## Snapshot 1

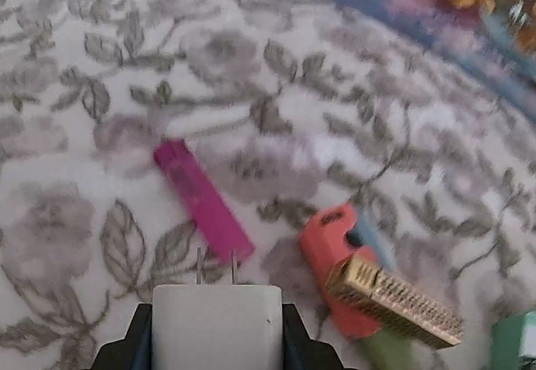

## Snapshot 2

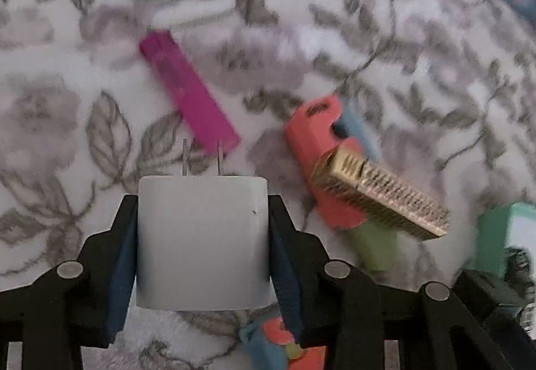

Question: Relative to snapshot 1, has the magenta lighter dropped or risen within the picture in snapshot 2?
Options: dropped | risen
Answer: risen

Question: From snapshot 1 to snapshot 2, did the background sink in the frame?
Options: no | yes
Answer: no

